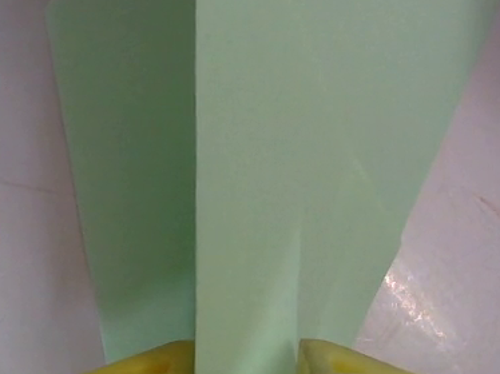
Operator: what sideways move puts the gripper in line with the green paper at [120, 23]?
A. 3.0 cm right B. 3.0 cm left
Robot: B. 3.0 cm left
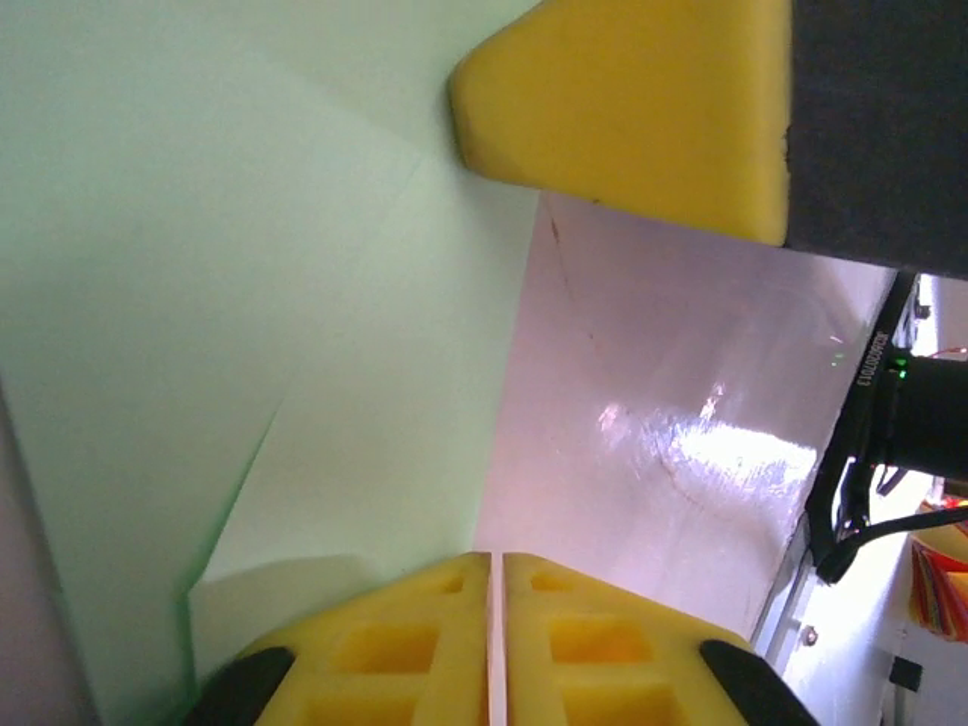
Operator: what sideways move puts the gripper in line with the paper at [236, 200]?
A. 2.8 cm right B. 2.8 cm left
Robot: B. 2.8 cm left
